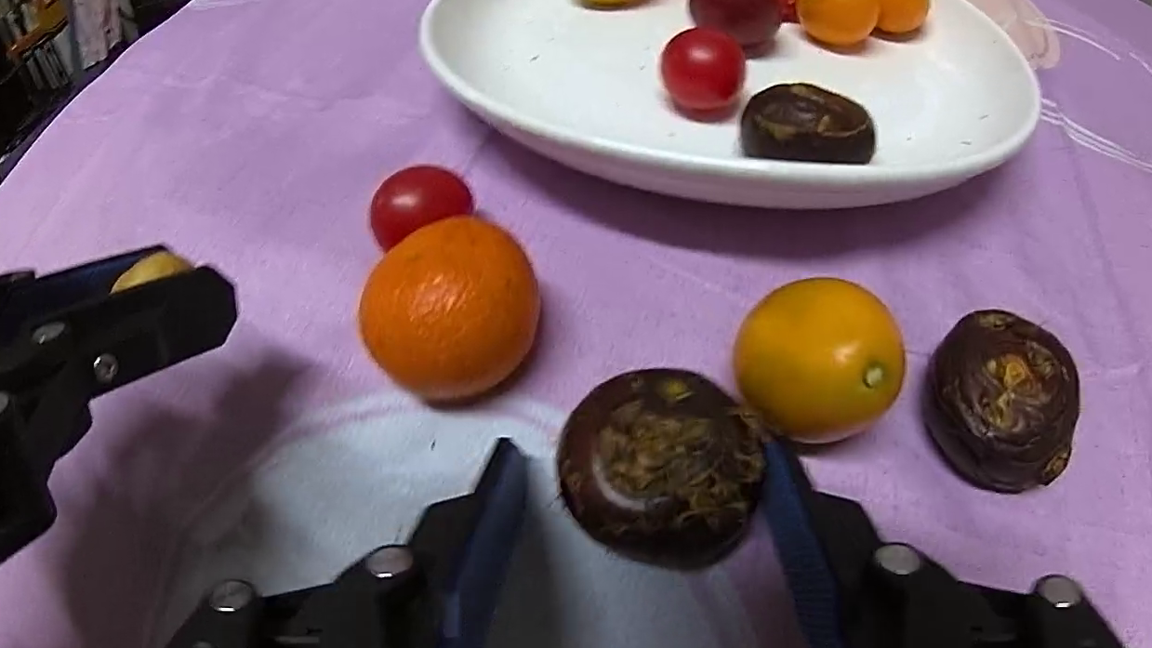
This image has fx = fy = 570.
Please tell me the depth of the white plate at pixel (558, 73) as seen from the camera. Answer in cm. 21.3 centimeters
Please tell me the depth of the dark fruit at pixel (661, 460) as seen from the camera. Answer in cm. 10.5 centimeters
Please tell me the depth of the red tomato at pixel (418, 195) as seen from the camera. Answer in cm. 14.6 centimeters
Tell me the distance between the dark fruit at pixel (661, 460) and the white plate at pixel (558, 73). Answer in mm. 167 millimeters
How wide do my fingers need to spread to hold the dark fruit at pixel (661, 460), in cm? 4.1 centimeters
